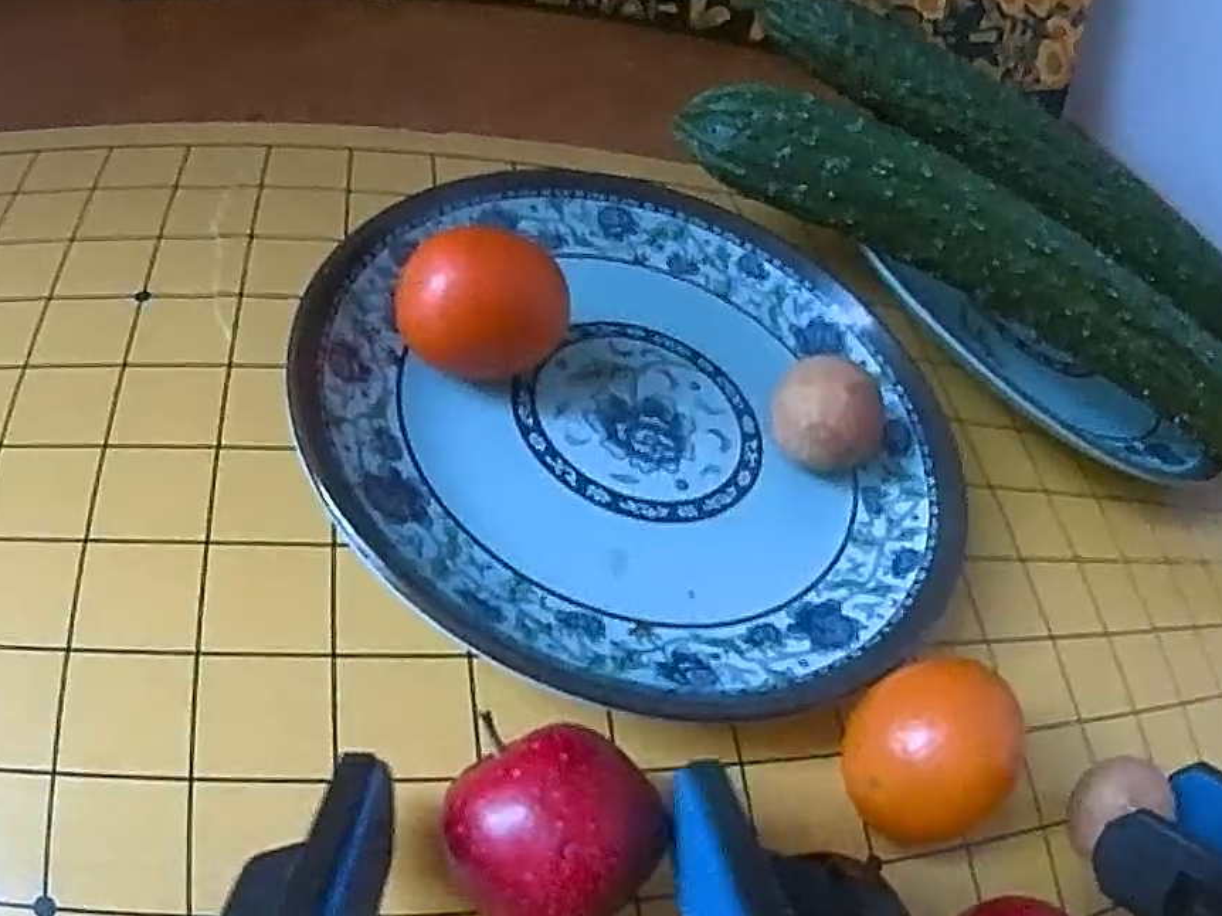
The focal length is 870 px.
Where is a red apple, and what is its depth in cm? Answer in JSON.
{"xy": [552, 834], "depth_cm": 10.9}
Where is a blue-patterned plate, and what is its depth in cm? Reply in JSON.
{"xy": [632, 611], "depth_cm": 15.8}
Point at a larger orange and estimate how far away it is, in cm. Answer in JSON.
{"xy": [932, 750], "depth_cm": 12.8}
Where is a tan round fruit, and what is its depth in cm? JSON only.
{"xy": [828, 411], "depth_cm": 17.0}
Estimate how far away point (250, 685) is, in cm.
14.0
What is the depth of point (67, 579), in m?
0.142
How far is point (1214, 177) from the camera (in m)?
0.389
